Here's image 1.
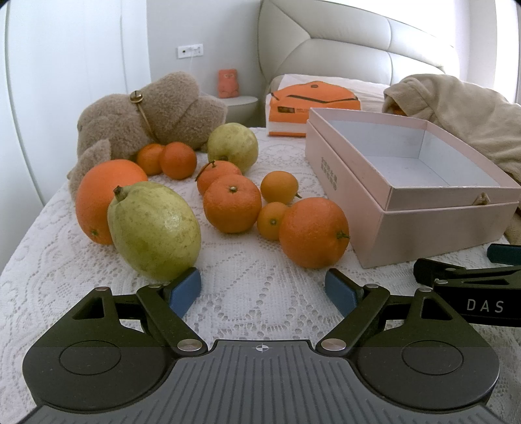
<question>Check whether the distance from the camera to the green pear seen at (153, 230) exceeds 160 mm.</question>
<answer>no</answer>
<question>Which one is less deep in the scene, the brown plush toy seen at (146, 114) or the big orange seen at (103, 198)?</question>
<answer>the big orange</answer>
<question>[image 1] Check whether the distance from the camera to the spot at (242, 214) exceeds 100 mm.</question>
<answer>yes</answer>
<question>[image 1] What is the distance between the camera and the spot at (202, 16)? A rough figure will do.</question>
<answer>1135 mm</answer>
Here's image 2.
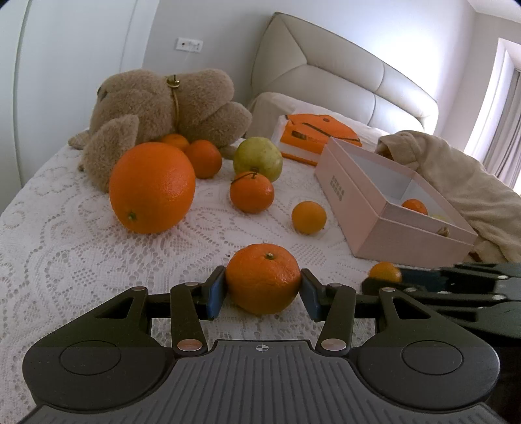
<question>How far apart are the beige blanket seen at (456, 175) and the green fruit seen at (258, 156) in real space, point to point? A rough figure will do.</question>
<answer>376 mm</answer>
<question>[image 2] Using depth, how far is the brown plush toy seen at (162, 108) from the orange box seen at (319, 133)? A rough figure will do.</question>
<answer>258 mm</answer>
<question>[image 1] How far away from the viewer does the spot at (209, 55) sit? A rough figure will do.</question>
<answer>1311 mm</answer>
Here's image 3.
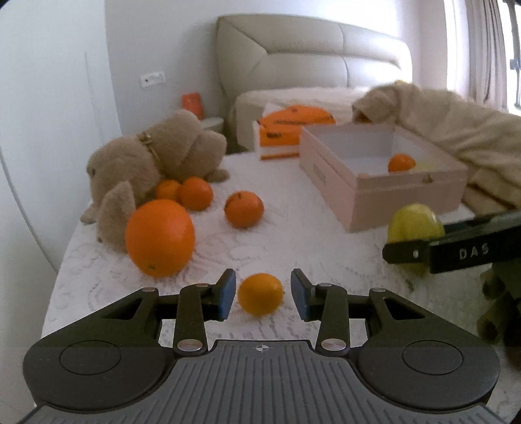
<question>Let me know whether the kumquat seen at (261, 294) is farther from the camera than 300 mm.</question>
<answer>no</answer>
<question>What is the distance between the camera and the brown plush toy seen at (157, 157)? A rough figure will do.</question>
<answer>305 mm</answer>
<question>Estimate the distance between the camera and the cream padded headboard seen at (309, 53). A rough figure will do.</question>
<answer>1394 mm</answer>
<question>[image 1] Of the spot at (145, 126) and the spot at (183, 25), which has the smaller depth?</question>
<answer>the spot at (145, 126)</answer>
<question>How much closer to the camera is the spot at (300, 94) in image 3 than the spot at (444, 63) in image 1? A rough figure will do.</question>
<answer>175 mm</answer>
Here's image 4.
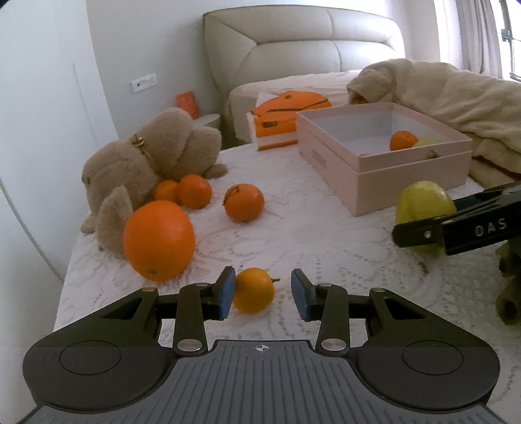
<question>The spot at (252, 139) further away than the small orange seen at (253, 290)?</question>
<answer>yes</answer>
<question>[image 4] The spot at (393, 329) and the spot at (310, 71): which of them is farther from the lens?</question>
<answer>the spot at (310, 71)</answer>
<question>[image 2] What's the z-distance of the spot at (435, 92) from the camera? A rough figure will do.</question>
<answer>1692 mm</answer>
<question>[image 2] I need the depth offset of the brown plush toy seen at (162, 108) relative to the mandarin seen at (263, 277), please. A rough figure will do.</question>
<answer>122 mm</answer>
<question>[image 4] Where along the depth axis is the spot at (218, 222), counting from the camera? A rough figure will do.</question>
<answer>271 mm</answer>
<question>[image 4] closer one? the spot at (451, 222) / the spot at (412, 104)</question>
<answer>the spot at (451, 222)</answer>
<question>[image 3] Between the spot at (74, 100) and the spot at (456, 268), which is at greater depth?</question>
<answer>the spot at (74, 100)</answer>
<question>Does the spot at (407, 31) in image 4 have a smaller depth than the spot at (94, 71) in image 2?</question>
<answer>no</answer>
